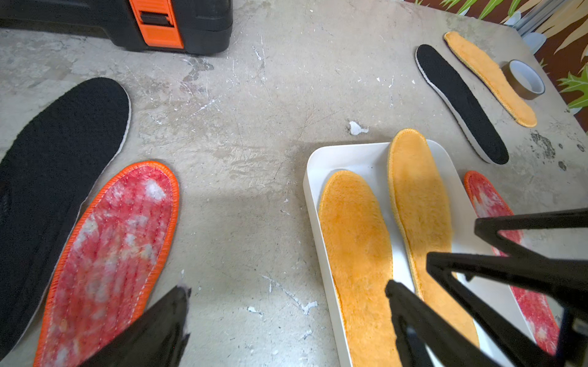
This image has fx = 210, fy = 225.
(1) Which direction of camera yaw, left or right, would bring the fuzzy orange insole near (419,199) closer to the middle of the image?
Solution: Right.
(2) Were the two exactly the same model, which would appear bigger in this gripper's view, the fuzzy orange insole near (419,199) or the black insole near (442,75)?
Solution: The fuzzy orange insole.
